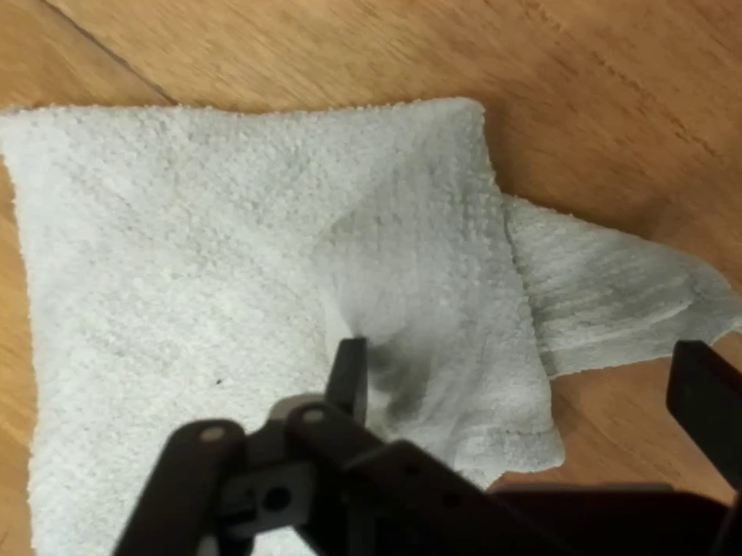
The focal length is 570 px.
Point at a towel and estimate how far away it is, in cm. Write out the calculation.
Location: (241, 238)
Edges: (32, 333), (711, 269)
Size in the image = sqrt((711 - 32)^2 + (333 - 269)^2) = 682 px
Physical size ≈ 22.1 cm
Distance from the camera = focal length * physical size / size in the image = 570 * 22.1 / 682 = 18.5 cm
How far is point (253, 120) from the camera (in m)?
0.173
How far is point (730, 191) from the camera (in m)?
0.185
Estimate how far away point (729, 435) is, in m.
0.132
